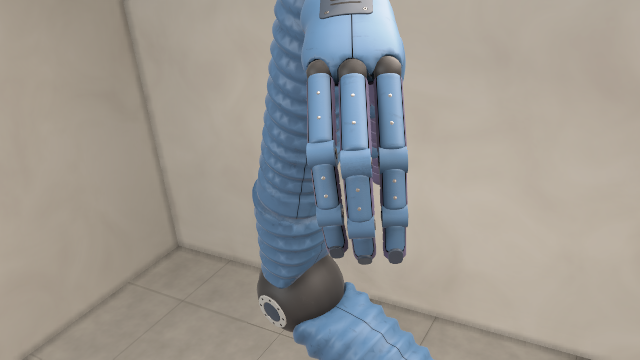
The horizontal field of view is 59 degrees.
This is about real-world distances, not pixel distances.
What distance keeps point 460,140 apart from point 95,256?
1.887 m

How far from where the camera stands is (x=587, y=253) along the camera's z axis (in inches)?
82.37

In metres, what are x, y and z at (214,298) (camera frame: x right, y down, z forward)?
(-0.537, 0.603, 2.855)

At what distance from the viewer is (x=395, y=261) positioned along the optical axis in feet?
1.066

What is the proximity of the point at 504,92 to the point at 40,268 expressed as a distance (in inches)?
84.63

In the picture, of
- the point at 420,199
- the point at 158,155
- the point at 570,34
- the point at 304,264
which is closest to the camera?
the point at 304,264

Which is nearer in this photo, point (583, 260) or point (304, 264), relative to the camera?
point (304, 264)

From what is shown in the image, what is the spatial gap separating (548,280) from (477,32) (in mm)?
1014

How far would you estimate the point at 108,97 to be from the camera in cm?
276.2

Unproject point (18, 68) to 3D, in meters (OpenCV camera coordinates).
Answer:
(-1.262, -0.467, 2.348)

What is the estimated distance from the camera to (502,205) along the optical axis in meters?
2.185

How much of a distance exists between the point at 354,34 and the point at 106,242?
281.3 centimetres

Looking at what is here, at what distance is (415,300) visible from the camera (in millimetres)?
2608

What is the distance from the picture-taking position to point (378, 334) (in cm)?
66.7

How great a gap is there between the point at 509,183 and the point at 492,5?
2.172 ft

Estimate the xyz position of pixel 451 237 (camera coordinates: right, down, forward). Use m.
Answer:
(0.554, 0.242, 2.364)

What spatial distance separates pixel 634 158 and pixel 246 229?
6.092ft

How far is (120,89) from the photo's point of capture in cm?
281.7

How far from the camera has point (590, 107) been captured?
187.4 cm

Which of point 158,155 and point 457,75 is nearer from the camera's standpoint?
point 457,75

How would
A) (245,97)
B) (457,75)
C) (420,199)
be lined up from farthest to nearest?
(245,97) > (420,199) > (457,75)

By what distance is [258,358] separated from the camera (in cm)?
244.0

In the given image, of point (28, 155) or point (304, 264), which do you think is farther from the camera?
point (28, 155)
